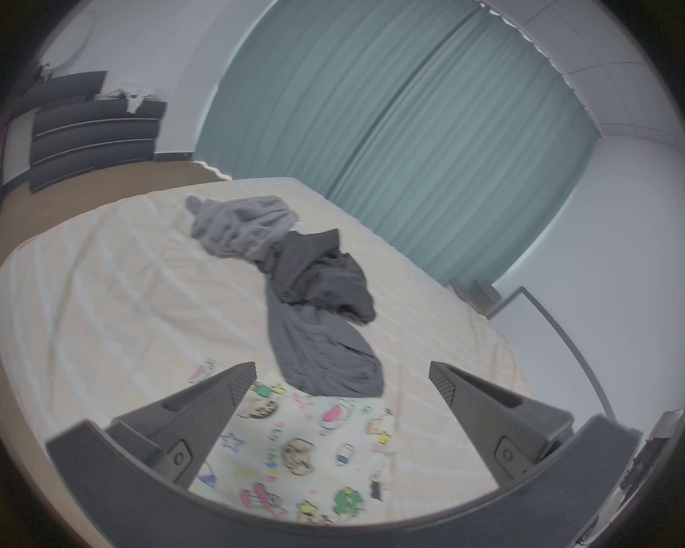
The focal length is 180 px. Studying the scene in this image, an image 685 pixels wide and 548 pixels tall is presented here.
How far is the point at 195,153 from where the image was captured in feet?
4.86

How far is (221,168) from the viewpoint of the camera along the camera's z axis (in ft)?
5.05

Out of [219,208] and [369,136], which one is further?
[369,136]

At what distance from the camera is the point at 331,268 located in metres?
0.41

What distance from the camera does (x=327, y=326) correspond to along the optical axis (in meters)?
0.33

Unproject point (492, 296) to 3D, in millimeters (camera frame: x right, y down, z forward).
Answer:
(1406, 209, 1423)

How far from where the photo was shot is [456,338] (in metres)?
0.76

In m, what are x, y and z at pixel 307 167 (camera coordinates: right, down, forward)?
(-0.293, -0.898, 1.407)

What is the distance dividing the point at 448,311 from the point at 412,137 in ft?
4.12

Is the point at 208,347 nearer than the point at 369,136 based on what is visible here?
Yes

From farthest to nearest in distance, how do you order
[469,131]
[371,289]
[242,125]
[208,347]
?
[242,125] → [469,131] → [371,289] → [208,347]

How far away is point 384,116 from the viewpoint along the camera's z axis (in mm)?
1099

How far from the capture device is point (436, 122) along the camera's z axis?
1.04 meters

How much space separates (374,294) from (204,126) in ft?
7.72

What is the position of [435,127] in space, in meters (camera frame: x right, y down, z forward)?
(0.697, -1.092, 1.063)

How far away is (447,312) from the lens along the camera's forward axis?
37.27 inches

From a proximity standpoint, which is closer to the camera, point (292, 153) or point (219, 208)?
point (219, 208)

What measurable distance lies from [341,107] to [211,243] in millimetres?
1484

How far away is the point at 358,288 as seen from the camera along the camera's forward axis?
43.6 centimetres

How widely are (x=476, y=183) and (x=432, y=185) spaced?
0.38 meters

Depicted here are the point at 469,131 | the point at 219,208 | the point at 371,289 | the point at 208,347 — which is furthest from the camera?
the point at 469,131

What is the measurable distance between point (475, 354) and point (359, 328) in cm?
72.5

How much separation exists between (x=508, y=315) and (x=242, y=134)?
284.5cm
